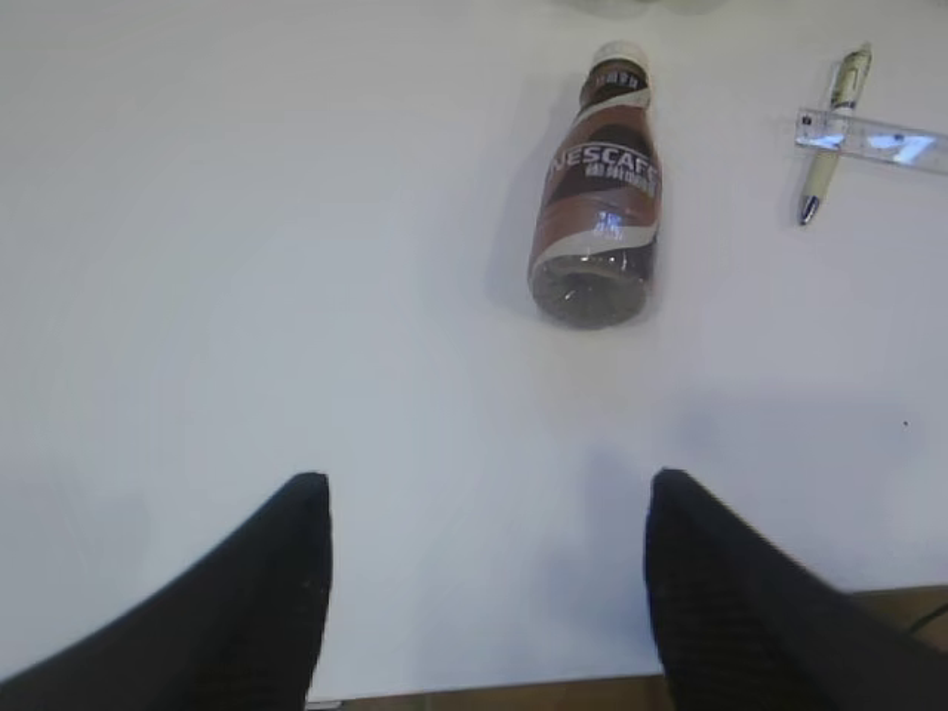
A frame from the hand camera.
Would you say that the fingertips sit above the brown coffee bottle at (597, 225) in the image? No
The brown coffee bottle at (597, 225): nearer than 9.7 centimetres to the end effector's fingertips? No
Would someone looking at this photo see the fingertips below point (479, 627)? No
